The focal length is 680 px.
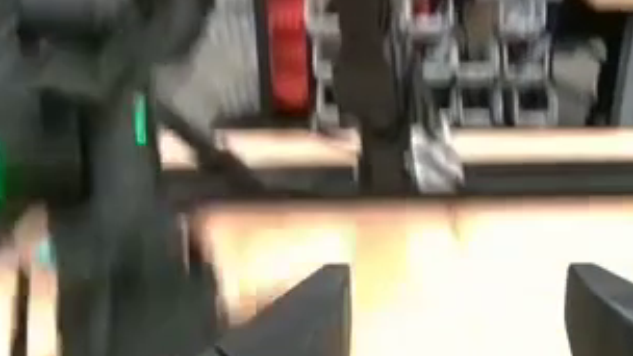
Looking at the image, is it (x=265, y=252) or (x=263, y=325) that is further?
(x=265, y=252)

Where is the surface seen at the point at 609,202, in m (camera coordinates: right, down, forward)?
(0.306, 0.026, 0.673)

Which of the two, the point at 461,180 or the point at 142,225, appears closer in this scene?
the point at 142,225

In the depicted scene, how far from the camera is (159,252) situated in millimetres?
302

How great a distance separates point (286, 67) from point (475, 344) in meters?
2.311

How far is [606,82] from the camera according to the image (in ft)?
8.581

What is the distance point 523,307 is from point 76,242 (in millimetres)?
362

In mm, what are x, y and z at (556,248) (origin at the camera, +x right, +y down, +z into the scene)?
(223, 66, 601)

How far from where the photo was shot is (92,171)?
0.299 m

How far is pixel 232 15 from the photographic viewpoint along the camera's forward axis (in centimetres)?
295.5

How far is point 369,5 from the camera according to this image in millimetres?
558

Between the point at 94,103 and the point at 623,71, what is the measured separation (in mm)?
2600

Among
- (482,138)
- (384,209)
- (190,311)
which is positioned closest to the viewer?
(190,311)

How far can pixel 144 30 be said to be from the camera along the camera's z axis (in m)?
0.301

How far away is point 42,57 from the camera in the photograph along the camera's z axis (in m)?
0.297

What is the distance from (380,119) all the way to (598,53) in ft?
7.598

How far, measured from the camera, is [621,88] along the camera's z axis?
2.547 m

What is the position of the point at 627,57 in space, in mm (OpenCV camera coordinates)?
(1198, -465, 2465)

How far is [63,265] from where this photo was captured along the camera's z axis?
0.979 feet

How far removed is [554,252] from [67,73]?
0.460 m

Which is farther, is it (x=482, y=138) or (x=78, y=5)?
(x=482, y=138)

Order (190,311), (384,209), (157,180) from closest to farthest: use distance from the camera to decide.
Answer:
(190,311) < (157,180) < (384,209)

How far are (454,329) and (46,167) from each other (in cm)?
33.7
